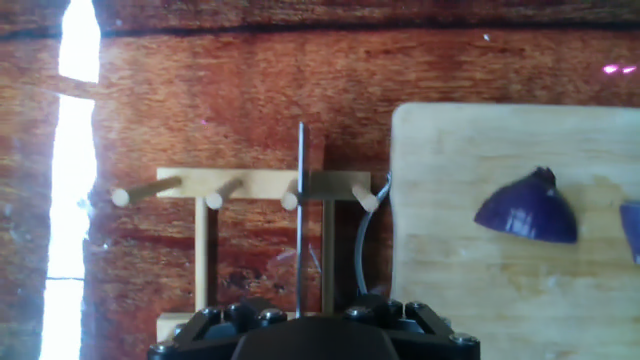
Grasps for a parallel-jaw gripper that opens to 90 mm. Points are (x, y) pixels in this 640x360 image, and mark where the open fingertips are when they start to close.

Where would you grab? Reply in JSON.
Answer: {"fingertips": [[519, 249], [530, 164]]}

